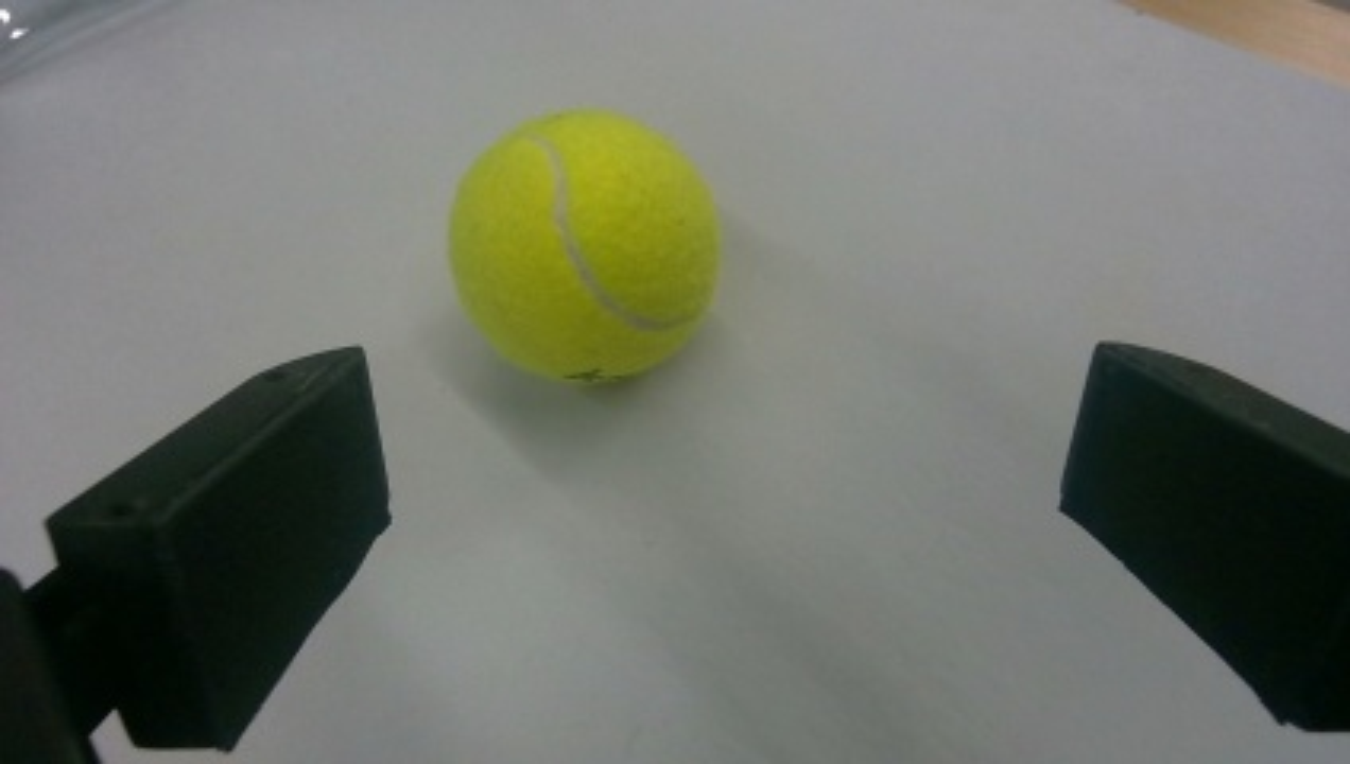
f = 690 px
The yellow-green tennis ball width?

62 millimetres

